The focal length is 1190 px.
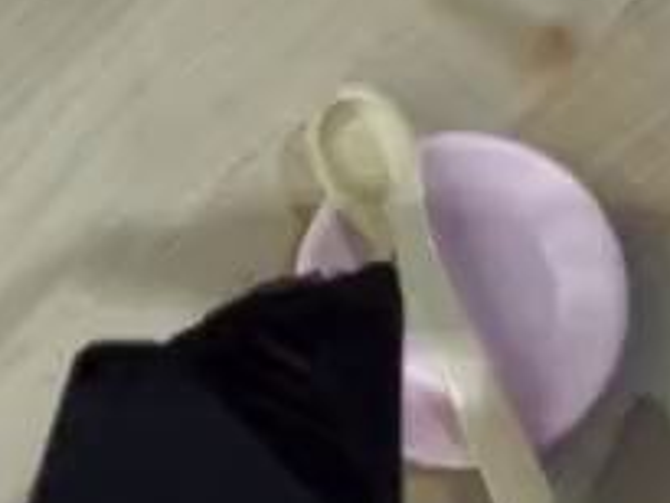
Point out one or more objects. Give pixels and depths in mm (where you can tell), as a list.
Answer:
- spoon (423, 275)
- pink plate (531, 275): 288 mm

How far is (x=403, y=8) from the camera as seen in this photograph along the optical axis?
30.2cm

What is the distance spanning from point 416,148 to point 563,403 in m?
0.069

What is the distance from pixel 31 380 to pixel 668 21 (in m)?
0.182

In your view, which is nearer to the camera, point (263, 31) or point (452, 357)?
point (452, 357)

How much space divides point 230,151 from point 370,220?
0.142ft

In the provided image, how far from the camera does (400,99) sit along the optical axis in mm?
299

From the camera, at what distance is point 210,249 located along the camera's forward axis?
29.5cm

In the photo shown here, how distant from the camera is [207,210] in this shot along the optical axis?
297 millimetres

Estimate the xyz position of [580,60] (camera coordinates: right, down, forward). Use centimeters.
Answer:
(6.3, -4.9, 29.9)

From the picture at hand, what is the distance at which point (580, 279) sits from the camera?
0.284m

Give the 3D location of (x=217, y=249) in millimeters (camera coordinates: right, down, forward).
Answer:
(-29, -1, 295)

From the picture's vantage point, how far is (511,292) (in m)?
0.288

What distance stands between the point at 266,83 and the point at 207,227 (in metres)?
0.039

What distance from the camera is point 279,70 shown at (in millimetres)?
301

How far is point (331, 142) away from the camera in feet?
0.931
